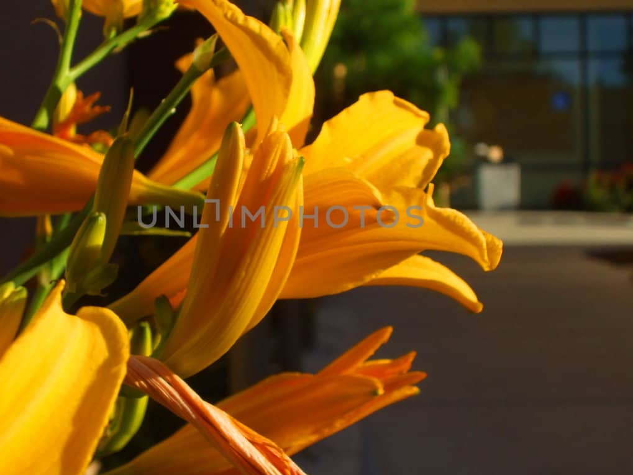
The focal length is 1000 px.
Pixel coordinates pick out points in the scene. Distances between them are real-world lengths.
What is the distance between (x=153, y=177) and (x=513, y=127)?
1674cm

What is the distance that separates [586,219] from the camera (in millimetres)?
12858

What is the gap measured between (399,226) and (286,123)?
8 centimetres

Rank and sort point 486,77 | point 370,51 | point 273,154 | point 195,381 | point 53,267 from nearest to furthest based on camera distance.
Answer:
point 273,154 → point 53,267 → point 195,381 → point 370,51 → point 486,77

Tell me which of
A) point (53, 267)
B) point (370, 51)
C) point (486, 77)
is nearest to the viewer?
point (53, 267)

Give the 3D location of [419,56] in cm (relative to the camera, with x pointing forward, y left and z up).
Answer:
(989, -102, 180)

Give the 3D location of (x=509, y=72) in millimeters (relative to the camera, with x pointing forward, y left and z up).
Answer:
(16480, -3174, 2720)

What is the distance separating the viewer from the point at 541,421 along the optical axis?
11.6ft

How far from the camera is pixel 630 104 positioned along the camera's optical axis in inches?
662

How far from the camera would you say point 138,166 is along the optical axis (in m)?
2.48

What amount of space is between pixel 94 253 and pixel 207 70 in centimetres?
16

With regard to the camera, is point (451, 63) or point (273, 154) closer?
point (273, 154)

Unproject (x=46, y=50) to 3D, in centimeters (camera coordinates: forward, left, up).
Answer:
(232, 64, 44)

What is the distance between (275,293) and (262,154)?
0.15 ft

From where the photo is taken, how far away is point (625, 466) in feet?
10.0

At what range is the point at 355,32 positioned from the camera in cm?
1001

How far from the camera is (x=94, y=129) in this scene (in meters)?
2.71

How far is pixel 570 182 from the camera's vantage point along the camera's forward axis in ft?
55.6

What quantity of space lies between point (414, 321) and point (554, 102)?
12.1 m

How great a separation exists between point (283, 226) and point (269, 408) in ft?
0.39

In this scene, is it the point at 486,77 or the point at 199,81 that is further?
the point at 486,77

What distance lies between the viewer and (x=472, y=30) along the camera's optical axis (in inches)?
633

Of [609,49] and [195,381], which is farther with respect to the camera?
[609,49]
